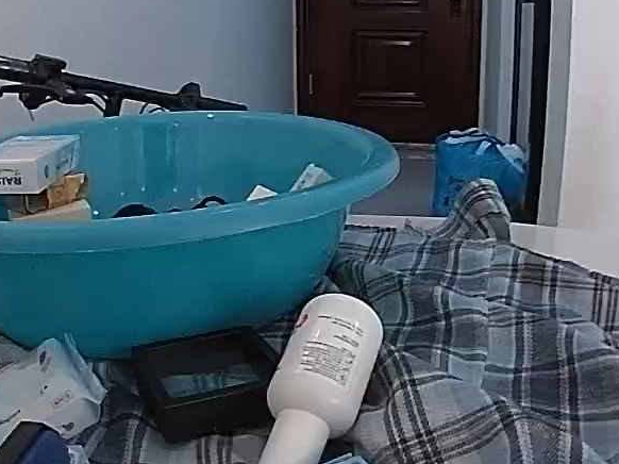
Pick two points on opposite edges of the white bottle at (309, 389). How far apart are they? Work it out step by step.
True size: about 3.7 cm
Endpoints: (273, 377), (358, 406)
Size in pixels = sqrt((358 - 273)^2 + (406 - 377)^2) = 90 px
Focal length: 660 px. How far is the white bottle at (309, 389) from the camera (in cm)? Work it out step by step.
Depth = focal length * true size / size in pixels = 660 * 3.7 / 90 = 27.1 cm
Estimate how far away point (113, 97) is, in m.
0.937
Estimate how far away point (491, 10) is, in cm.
362.5
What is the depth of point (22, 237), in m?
0.265
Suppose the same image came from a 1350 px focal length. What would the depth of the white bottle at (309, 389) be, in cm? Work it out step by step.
Depth = focal length * true size / size in pixels = 1350 * 3.7 / 90 = 55.5 cm
